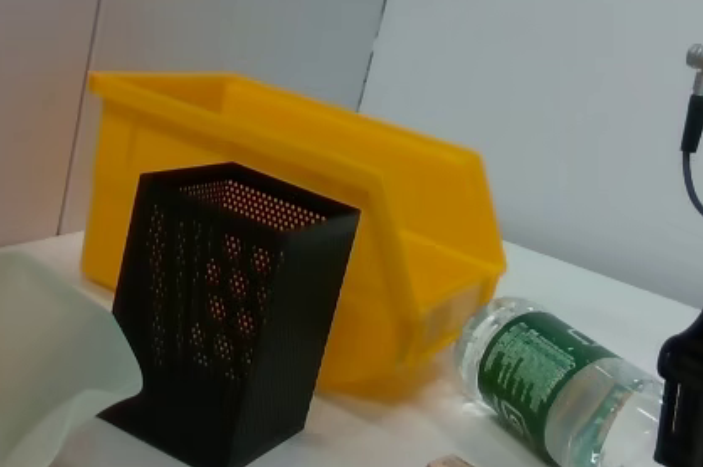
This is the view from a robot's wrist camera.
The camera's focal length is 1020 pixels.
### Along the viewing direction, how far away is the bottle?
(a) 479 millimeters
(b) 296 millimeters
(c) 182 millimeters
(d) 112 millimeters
a

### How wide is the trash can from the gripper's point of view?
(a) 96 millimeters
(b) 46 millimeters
a

